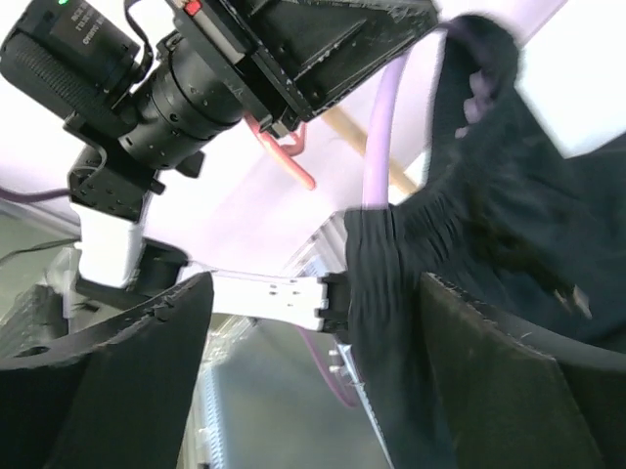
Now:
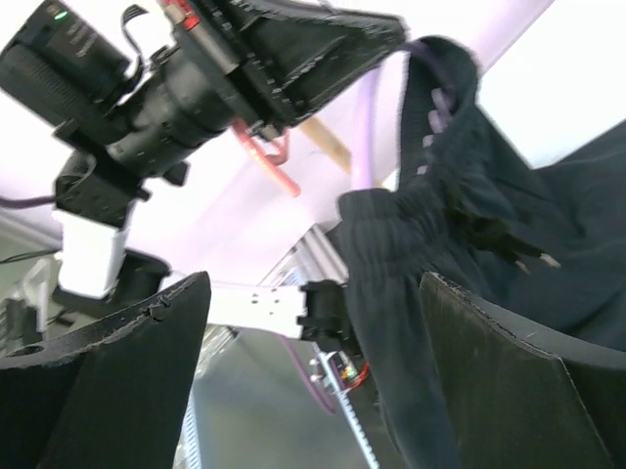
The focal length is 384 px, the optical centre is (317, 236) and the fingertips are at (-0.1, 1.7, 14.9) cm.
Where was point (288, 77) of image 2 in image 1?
[303, 66]
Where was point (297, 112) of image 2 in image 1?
[312, 106]
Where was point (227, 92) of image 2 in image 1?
[234, 84]
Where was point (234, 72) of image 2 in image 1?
[241, 62]
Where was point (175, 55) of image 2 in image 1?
[182, 42]
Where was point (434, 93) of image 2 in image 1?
[473, 78]
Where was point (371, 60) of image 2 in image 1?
[396, 46]
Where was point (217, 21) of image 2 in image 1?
[225, 5]
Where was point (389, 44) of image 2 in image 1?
[417, 29]
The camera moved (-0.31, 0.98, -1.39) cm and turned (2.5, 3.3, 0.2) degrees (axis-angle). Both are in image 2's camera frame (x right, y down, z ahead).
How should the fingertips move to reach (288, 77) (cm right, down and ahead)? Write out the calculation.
Same point in image 1: (303, 66)
Lens distortion: small
With the camera's turn undone = (303, 66) rotated by (-2.5, -3.3, -0.2) degrees = (281, 85)
Disparity in y = 85 - 77 = 8 px, too small to triangulate
Estimated depth ≈ 22.9 cm
Right of the camera = (x - centre x) · depth / focal length = (288 - 317) · 22.9 / 384 = -1.7 cm
Down from the camera = (y - centre y) · depth / focal length = (77 - 236) · 22.9 / 384 = -9.5 cm
Offset = (right, down, depth) - fingertips = (-1.7, -9.5, 22.9) - (-0.1, 1.7, 14.9) = (-1.6, -11.2, 8.0) cm
Would the fingertips close on that exact spot? no
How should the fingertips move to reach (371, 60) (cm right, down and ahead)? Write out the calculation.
Same point in image 1: (396, 46)
Lens distortion: small
With the camera's turn undone = (396, 46) rotated by (-2.5, -3.3, -0.2) degrees = (371, 68)
Disparity in y = 68 - 60 = 8 px, too small to triangulate
Estimated depth ≈ 22.6 cm
Right of the camera = (x - centre x) · depth / focal length = (371 - 317) · 22.6 / 384 = 3.2 cm
Down from the camera = (y - centre y) · depth / focal length = (60 - 236) · 22.6 / 384 = -10.4 cm
Offset = (right, down, depth) - fingertips = (3.2, -10.4, 22.6) - (-0.1, 1.7, 14.9) = (3.3, -12.1, 7.7) cm
Would the fingertips close on that exact spot? no
